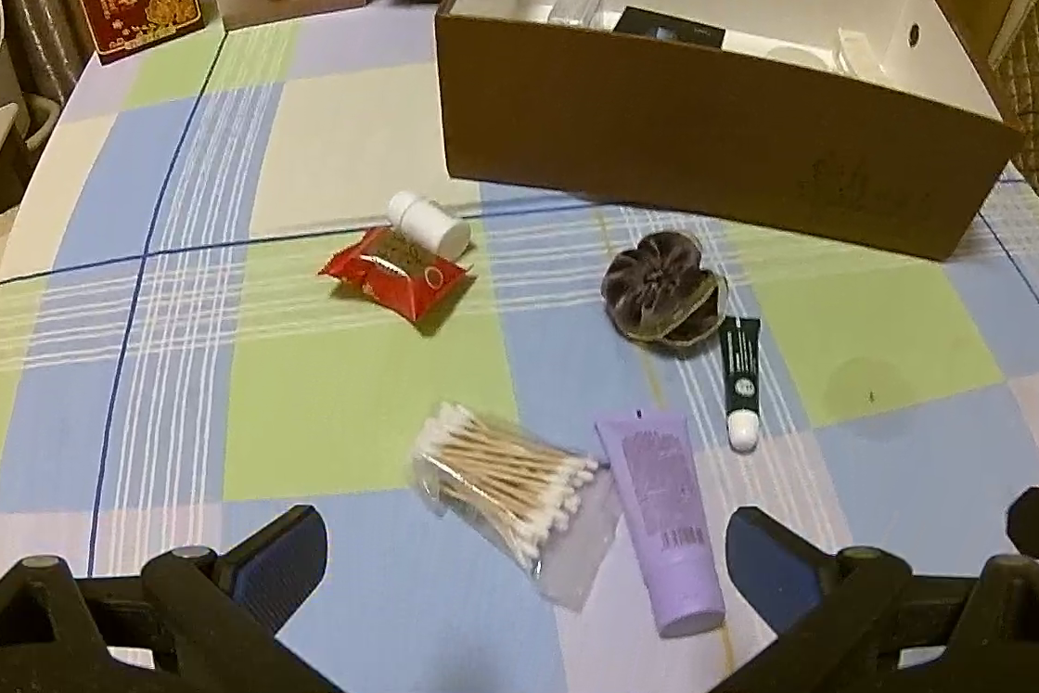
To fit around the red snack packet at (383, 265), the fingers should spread 36 millimetres.
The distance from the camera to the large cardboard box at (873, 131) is 332 millimetres.
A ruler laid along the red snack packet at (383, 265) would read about 58 millimetres.
